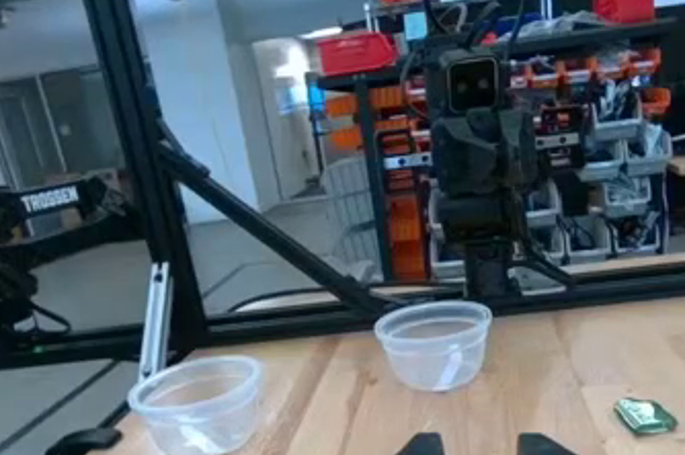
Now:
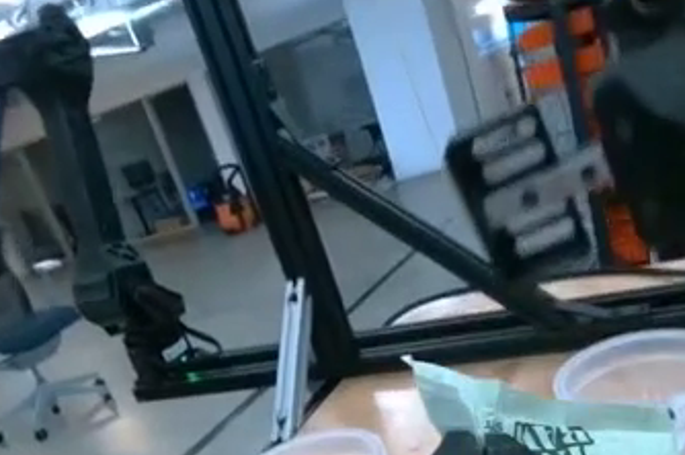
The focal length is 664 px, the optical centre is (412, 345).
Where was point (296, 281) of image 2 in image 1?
[161, 264]
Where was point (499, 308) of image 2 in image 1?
[324, 299]
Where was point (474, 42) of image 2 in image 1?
[275, 101]
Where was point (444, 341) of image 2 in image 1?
[280, 321]
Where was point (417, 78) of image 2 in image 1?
[217, 126]
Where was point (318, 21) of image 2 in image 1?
hidden
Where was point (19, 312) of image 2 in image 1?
out of view
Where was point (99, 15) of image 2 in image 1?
out of view
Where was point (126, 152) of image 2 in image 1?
out of view
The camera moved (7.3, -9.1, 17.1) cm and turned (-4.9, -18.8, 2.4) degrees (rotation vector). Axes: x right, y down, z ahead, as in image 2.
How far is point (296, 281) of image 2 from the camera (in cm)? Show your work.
In image 1: (161, 264)
Lens distortion: small
Corrected for the turn = (161, 264) rotated by (4.9, 18.8, -2.4) degrees = (384, 218)
Shift in x = 384 − 296 = 88 px
Pixels from centre = 384 − 412 = -28 px
Depth = (focal length × move right − pixels from centre × move ahead) ÷ shift = (664 × 7.3 − (-28) × 17.1) ÷ 88 = (4847.2 − (-478.8)) ÷ 88 = 5326 ÷ 88 = 60.5 cm
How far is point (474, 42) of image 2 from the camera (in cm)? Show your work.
In image 1: (275, 101)
Lens distortion: small
Corrected for the turn = (275, 101) rotated by (4.9, 18.8, -2.4) degrees = (483, 40)
Shift in x = 483 − 474 = 9 px, too small to triangulate
Depth by eye ≈ 465.3 cm
